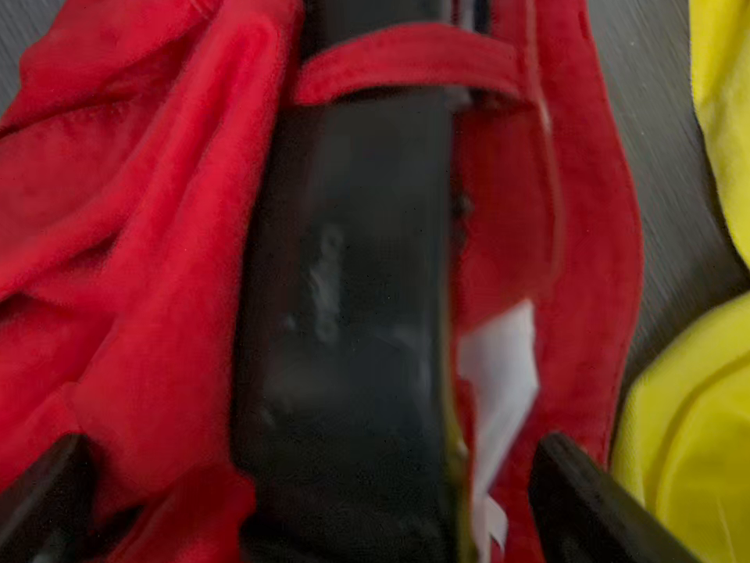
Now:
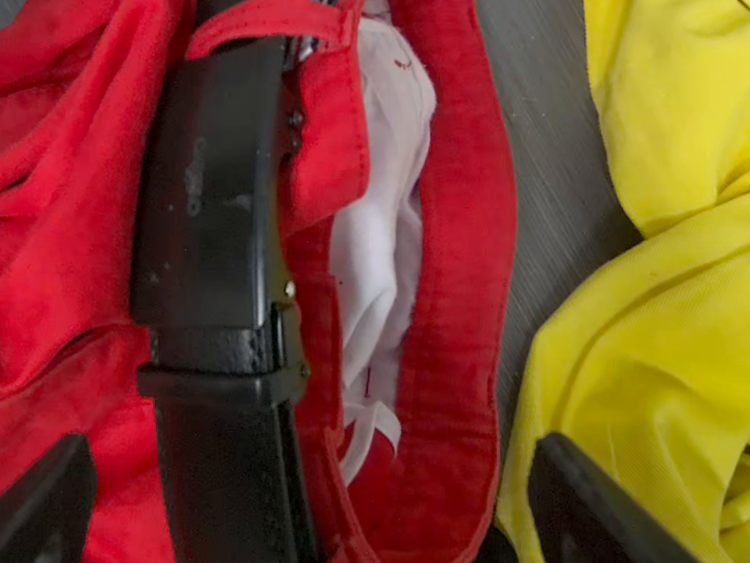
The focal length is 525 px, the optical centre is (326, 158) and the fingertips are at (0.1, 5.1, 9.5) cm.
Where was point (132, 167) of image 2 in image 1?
[233, 262]
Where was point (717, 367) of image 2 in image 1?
out of view
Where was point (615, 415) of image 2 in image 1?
[725, 485]
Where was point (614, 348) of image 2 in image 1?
[720, 405]
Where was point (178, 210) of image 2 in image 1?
[302, 329]
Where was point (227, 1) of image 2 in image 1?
[353, 26]
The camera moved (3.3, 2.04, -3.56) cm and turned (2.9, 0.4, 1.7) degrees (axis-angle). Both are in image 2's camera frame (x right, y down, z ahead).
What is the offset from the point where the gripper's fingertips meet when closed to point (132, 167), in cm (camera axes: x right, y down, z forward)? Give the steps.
Match in image 1: (233, 262)
Lens distortion: small
Without the rotation = (233, 262) rotated by (-2.9, -0.4, -1.7) degrees = (232, 293)
Parallax in y = 293 - 167 = 126 px
Pixels from centre = 293 - 158 = 135 px
Depth = (focal length × move down - pixels from centre × move ahead) / parallax = (525 × 2.04 - 135 × (-3.56)) / 126 = (1071 - (-480.6)) / 126 = 1551.6 / 126 = 12.3 cm
Right of the camera = (x - centre x) × depth / focal length = (132 - 326) × 12.3 / 525 = -4.5 cm
Down from the camera = (y - centre y) × depth / focal length = (167 - 158) × 12.3 / 525 = 0.2 cm
Offset = (right, down, depth) - fingertips = (-4.5, 0.2, 12.3) - (0.1, 5.1, 9.5) = (-4.6, -4.9, 2.8) cm
Between the fingers? no
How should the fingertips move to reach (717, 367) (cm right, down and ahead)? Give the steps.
Match in image 1: out of view, so can't triangulate
Estimated depth ≈ 24.7 cm
Right of the camera ≈ 18.5 cm
Down from the camera ≈ 9.2 cm
Offset = (right, down, depth) - fingertips = (18.5, 9.2, 24.7) - (0.1, 5.1, 9.5) = (18.4, 4.1, 15.2) cm
Between the fingers? no
